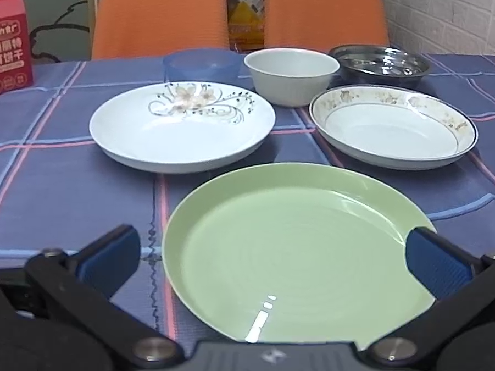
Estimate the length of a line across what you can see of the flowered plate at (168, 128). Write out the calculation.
Physical size ≈ 17.4 cm
Edges: (89, 127), (272, 127)
Apparent size = 272 - 89 = 183 px
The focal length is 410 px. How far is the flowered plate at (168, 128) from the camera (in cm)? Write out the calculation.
Distance = focal length × physical size / apparent size = 410 × 17.4 / 183 = 39.0 cm
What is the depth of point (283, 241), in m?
0.279
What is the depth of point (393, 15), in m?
1.387
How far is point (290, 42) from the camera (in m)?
1.111
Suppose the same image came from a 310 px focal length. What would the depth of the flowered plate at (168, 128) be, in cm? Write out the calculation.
Distance = focal length × physical size / apparent size = 310 × 17.4 / 183 = 29.5 cm
